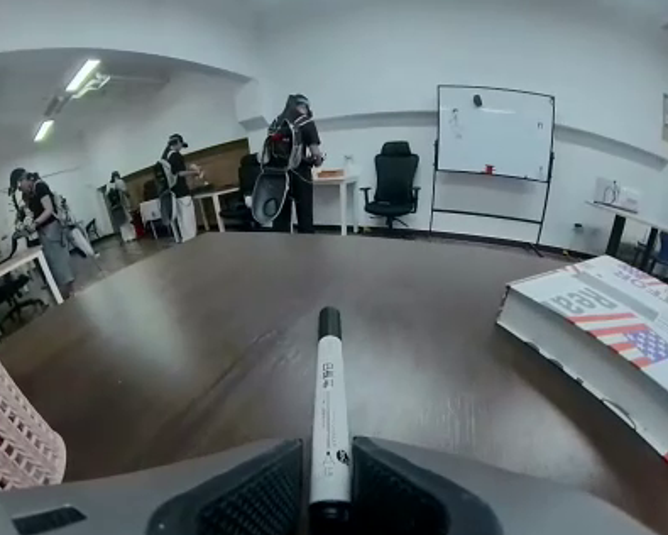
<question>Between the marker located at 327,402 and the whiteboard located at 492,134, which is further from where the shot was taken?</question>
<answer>I'd go with the whiteboard.</answer>
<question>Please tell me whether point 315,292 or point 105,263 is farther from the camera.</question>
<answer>Point 105,263, it's more distant.</answer>
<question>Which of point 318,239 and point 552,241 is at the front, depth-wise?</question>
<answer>point 318,239</answer>
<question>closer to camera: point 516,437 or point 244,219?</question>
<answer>Looks like point 516,437.</answer>
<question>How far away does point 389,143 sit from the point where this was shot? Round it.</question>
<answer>285 centimeters or so.</answer>
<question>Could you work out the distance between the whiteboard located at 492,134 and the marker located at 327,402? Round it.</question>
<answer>Close to 305 centimeters.</answer>
